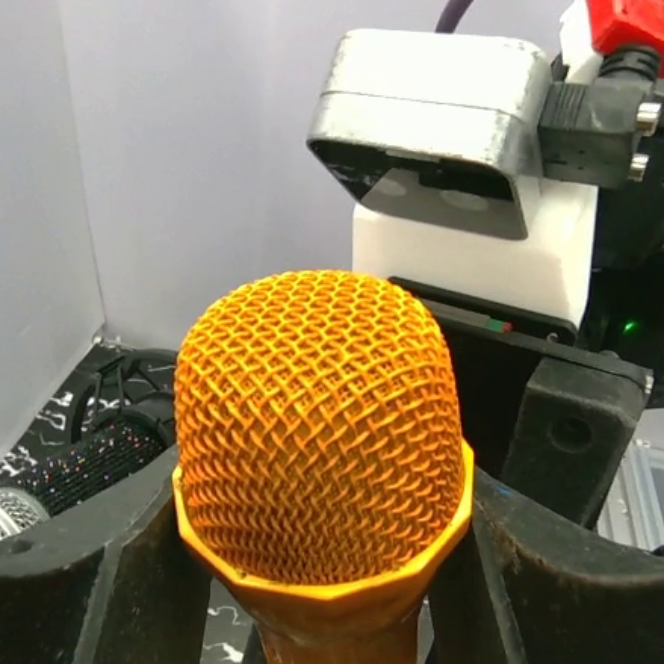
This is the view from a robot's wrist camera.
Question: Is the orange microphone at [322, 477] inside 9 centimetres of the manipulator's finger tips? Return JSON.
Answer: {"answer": true}

